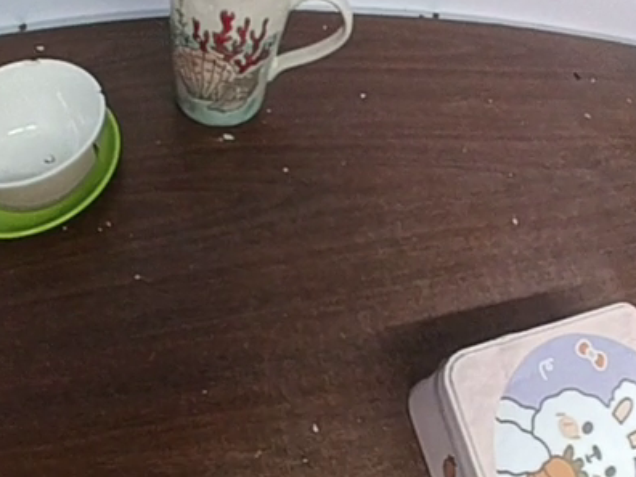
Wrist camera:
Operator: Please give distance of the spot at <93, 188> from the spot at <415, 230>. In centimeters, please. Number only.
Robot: 24.3
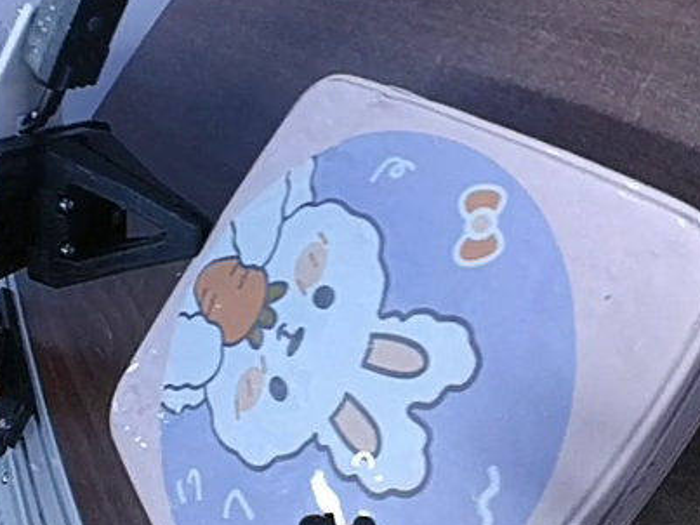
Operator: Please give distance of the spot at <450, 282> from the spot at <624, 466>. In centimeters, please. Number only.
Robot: 6.6
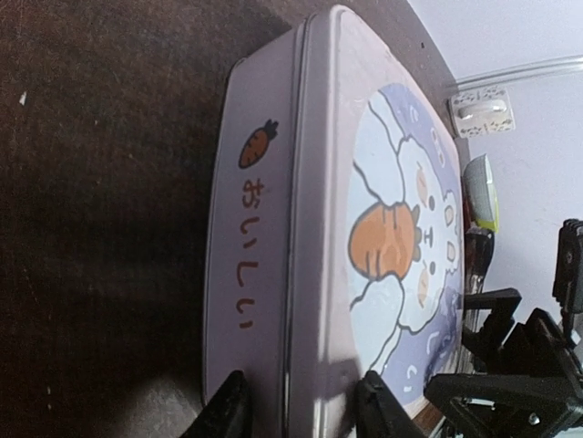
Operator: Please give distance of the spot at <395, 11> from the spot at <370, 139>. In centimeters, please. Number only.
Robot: 35.7
